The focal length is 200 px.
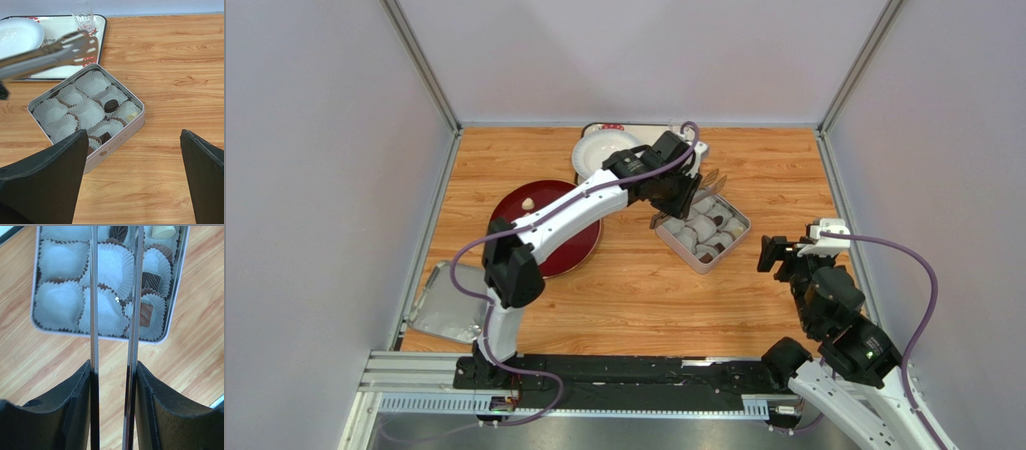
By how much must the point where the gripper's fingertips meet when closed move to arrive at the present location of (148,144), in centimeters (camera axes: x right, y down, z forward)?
(6.0, 5.0, 26.4)

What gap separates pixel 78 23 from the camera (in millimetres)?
616

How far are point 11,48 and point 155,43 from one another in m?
0.410

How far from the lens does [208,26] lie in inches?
22.86

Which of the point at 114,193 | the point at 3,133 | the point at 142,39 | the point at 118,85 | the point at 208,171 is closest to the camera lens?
the point at 208,171

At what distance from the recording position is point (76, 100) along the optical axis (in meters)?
0.462

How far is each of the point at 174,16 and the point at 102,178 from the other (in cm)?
54.0

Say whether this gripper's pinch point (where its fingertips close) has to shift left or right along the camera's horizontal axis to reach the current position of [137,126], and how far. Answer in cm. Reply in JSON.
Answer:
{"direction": "right", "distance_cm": 3.6}

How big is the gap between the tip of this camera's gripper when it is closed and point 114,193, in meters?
0.261

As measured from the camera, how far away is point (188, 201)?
345 mm

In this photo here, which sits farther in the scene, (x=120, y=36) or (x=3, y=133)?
(x=120, y=36)

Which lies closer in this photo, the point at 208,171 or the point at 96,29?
the point at 208,171

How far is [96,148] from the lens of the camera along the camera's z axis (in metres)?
0.395

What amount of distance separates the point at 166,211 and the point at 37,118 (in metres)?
0.317

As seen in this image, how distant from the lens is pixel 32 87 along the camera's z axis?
1.755 feet

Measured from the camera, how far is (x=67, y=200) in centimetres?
11.0

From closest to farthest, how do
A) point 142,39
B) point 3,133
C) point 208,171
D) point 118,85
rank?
point 208,171 → point 118,85 → point 3,133 → point 142,39

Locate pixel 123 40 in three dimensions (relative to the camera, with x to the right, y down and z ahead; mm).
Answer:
(36, -212, 591)

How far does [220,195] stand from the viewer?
0.072 meters

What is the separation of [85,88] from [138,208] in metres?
0.280

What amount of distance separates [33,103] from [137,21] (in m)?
0.414

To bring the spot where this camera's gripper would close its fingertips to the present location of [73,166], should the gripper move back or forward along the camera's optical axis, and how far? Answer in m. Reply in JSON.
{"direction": "back", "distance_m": 0.029}

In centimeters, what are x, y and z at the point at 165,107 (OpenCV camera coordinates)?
(12.3, -1.1, 45.3)

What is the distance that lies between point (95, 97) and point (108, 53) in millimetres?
174

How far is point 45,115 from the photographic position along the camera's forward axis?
46.1 cm

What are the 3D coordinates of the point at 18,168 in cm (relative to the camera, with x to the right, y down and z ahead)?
(-3.7, 2.2, 8.4)
